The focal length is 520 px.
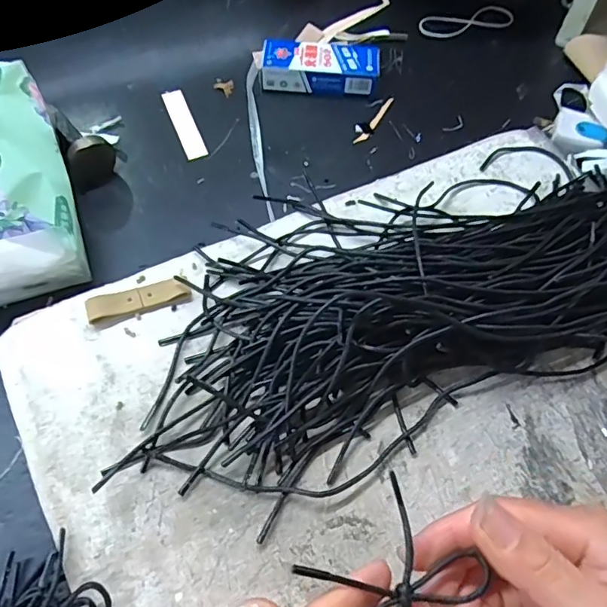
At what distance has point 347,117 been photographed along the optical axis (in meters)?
0.462

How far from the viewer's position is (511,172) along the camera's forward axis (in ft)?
1.289

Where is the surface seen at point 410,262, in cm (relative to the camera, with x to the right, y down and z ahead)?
(6.1, -2.4, 30.1)

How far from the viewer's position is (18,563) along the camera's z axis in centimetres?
26.7

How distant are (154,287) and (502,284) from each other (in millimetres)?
206

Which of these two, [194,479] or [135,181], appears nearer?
[194,479]

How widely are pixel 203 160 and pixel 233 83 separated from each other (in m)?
0.096

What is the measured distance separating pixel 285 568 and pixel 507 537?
111 millimetres

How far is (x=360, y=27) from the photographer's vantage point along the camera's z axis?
0.534 meters

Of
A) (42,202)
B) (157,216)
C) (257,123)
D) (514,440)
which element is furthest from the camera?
(257,123)

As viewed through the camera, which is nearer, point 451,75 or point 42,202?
point 42,202

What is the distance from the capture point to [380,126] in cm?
45.5

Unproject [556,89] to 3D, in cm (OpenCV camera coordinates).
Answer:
(23.6, -19.9, 48.8)

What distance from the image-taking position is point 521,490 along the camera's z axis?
0.271 meters

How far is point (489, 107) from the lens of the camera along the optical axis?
1.569 ft

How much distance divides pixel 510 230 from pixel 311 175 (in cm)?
16.4

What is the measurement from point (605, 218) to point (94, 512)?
0.340 metres

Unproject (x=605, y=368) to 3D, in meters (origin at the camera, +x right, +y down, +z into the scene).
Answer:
(0.178, 0.038, 0.308)

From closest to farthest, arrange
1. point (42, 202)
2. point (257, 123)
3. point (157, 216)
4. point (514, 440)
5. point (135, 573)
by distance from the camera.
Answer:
point (135, 573) < point (514, 440) < point (42, 202) < point (157, 216) < point (257, 123)

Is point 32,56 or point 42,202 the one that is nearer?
point 42,202

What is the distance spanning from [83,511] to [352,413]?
0.145 meters

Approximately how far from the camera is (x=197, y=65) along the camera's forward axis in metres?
0.482

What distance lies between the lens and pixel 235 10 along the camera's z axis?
0.498 metres
